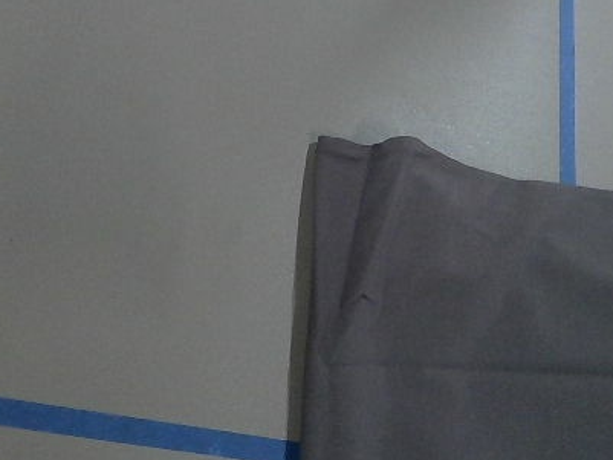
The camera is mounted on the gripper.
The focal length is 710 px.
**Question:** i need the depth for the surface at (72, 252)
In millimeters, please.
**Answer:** 300 millimetres

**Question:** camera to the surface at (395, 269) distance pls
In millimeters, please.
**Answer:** 336 millimetres

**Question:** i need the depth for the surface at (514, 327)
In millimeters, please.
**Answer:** 346 millimetres

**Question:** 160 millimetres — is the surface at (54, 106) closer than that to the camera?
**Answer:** no

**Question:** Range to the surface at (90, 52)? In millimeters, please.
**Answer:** 327 millimetres

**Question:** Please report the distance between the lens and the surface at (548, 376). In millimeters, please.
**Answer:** 343 millimetres

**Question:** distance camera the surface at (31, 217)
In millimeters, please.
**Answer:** 300 millimetres

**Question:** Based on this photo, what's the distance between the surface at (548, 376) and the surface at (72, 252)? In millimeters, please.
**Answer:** 226 millimetres

